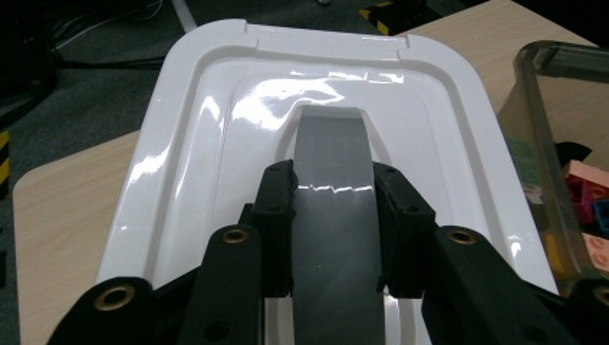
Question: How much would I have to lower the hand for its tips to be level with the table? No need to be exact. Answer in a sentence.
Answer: The drop is 190 millimeters.

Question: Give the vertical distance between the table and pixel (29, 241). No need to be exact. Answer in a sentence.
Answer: Its height is 0 millimeters.

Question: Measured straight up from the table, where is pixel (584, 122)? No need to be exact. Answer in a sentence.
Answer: Its height is 58 millimeters.

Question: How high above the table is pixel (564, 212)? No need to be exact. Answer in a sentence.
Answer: Its height is 129 millimeters.

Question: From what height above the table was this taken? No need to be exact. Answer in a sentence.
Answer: The camera is at 288 millimeters.

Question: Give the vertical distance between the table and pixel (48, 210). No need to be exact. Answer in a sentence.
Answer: Its height is 0 millimeters.

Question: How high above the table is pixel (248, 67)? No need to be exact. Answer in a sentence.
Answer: Its height is 182 millimeters.

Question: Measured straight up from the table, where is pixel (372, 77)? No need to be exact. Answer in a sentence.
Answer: Its height is 179 millimeters.

